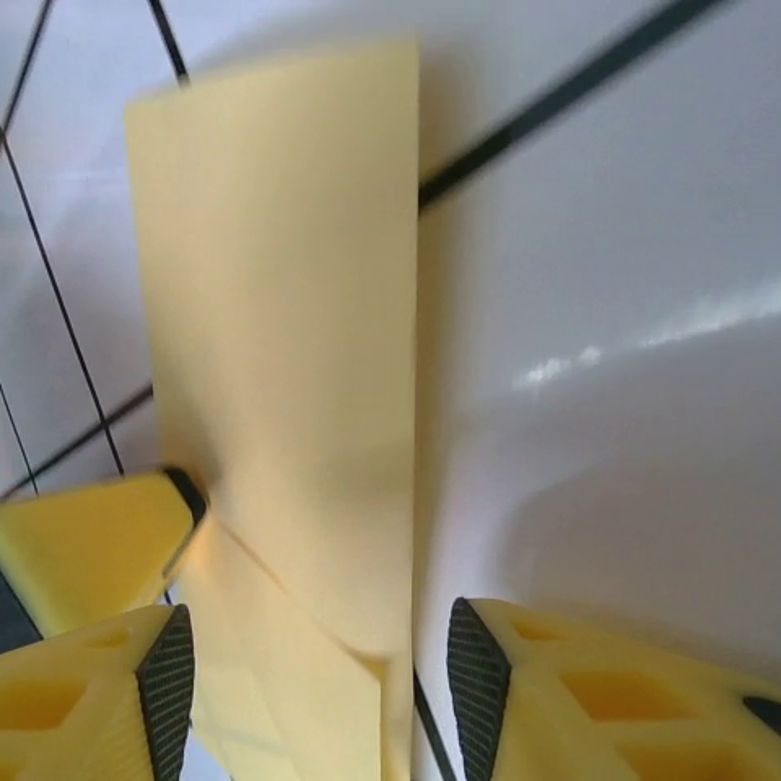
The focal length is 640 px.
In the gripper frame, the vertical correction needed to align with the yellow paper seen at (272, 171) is 58 mm up.
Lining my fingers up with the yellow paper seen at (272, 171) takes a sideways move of 8 mm left.
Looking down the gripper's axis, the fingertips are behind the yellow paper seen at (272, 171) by 49 mm.
